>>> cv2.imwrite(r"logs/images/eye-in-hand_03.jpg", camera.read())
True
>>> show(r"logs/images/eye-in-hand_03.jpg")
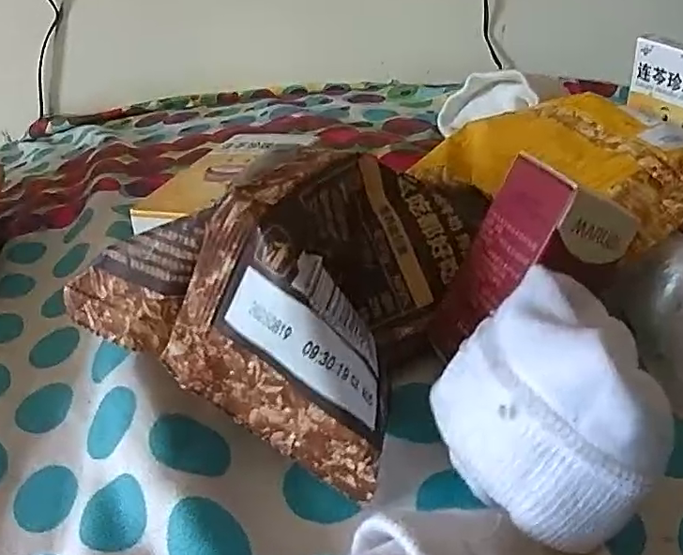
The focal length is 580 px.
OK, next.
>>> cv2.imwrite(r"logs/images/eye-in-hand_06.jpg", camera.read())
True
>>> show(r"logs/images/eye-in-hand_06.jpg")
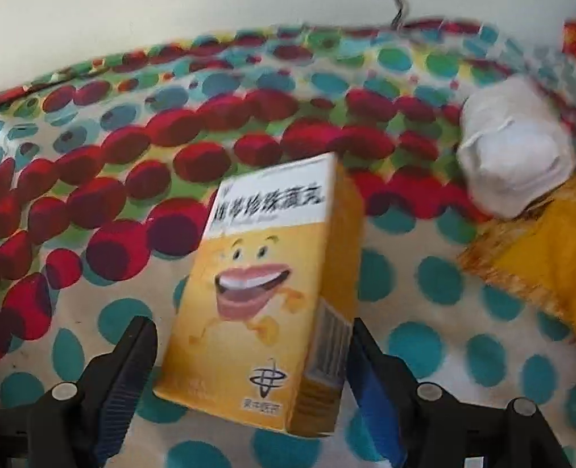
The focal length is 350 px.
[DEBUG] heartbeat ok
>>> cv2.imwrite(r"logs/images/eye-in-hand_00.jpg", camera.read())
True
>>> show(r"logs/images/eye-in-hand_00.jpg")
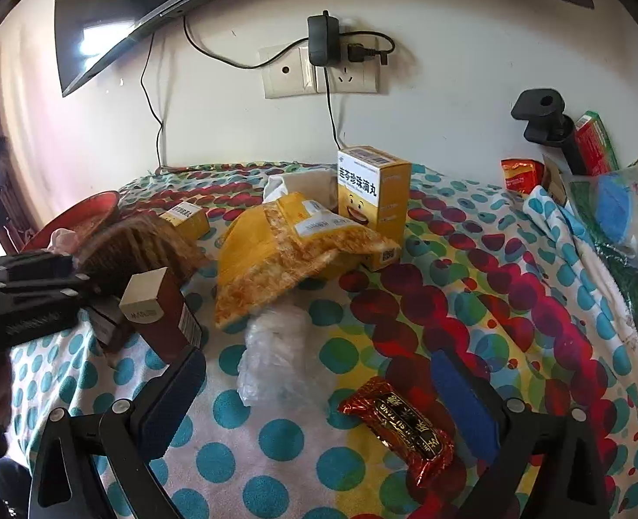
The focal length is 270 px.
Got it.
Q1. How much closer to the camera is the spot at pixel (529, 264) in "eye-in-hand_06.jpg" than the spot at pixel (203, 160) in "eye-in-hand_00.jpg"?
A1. 35.8 centimeters.

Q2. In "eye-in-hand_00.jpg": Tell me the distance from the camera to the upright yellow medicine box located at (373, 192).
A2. Approximately 17.5 centimeters.

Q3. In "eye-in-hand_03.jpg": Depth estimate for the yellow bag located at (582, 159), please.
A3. Approximately 19.5 centimeters.

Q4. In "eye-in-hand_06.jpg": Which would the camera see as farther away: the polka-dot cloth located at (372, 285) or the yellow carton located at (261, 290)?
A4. The polka-dot cloth.

